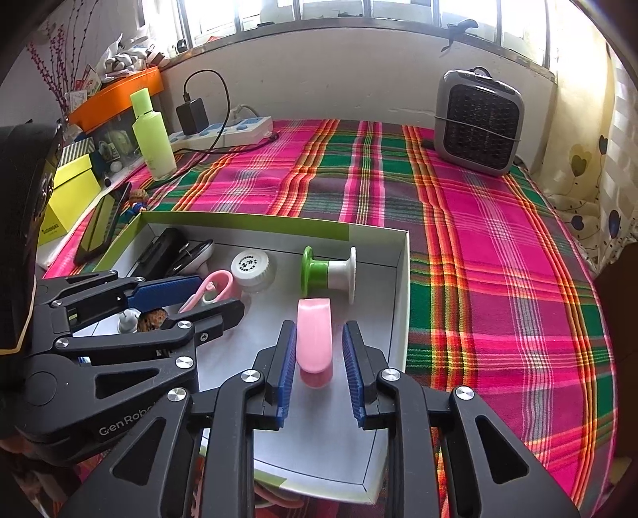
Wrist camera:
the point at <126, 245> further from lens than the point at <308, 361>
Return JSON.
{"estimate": true}
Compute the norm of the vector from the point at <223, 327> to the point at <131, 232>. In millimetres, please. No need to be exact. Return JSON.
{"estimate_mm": 156}
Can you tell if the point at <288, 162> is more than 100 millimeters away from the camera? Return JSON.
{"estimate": true}
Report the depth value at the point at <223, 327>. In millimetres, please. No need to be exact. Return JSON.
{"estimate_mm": 122}
